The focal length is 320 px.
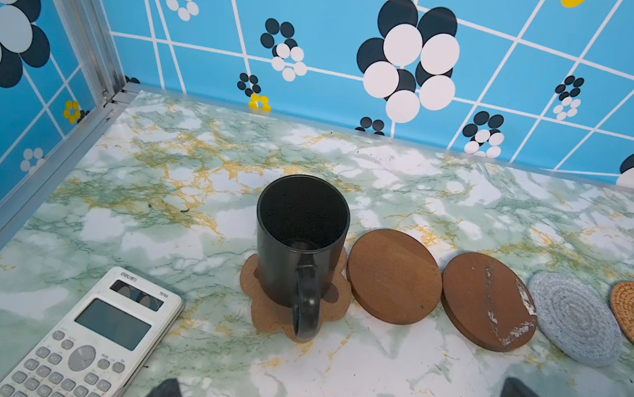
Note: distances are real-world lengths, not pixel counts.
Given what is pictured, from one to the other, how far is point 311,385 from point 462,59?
1.482 feet

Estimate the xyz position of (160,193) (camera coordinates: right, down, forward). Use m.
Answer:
(-0.186, -0.006, 0.406)

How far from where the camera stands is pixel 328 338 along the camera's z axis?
1.037ft

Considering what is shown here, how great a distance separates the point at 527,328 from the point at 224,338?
31.4cm

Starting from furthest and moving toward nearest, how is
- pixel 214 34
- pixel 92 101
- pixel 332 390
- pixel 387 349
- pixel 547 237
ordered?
pixel 92 101
pixel 214 34
pixel 547 237
pixel 387 349
pixel 332 390

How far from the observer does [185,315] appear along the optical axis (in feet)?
1.037

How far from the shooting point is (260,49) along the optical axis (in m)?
0.506

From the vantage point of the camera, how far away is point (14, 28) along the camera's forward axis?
41.1 cm

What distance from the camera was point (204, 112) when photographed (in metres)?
0.516

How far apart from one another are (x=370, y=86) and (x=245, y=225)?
0.952 feet

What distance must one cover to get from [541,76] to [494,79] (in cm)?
6.7

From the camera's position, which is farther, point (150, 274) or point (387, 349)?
point (150, 274)

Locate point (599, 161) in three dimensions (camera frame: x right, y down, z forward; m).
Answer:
(0.506, -0.061, 0.546)

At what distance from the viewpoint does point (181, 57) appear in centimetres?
53.0

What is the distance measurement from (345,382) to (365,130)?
393mm

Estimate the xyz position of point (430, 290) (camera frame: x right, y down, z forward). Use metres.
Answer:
(0.127, 0.095, 0.349)

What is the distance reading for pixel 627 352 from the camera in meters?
0.337

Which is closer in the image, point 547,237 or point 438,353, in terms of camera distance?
point 438,353

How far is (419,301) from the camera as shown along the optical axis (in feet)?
1.115

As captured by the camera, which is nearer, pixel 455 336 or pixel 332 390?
pixel 332 390

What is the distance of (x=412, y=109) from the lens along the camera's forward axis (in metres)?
0.535

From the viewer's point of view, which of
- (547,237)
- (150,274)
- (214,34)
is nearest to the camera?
(150,274)

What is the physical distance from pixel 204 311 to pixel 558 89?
57.0 cm
